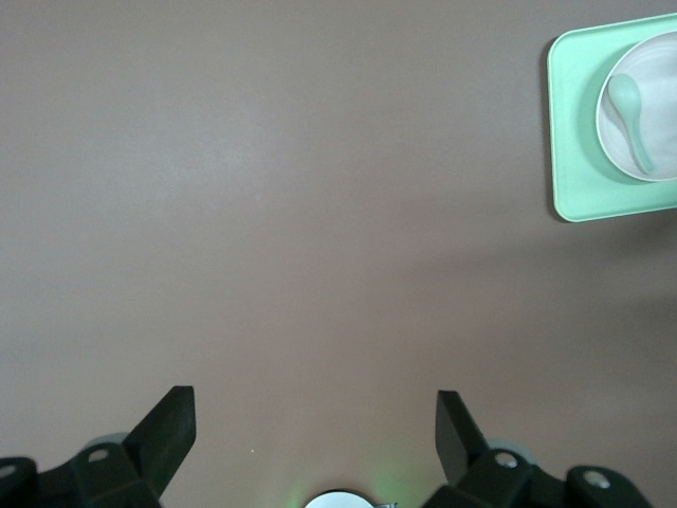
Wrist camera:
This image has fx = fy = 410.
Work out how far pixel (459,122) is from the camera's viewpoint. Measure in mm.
Looks like 592 mm.

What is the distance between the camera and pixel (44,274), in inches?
Looks like 25.3 in.

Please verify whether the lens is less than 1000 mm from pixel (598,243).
Yep.

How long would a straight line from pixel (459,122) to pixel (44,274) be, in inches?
I'd say 26.8 in.

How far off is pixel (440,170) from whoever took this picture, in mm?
Approximately 606 mm.

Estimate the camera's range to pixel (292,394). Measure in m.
About 0.677 m from the camera.

